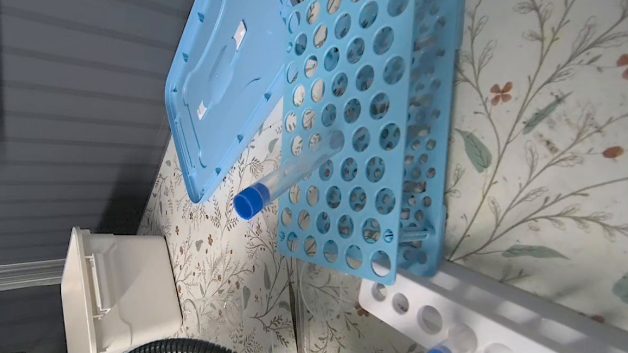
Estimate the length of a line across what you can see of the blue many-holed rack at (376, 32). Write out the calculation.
Actual size ≈ 13.5 cm
Edge pixels: (283, 101), (450, 116)
Size in pixels = √((450 - 283)² + (116 - 101)²) = 168 px
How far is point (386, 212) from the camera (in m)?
0.248
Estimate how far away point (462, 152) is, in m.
0.260
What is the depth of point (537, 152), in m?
0.223
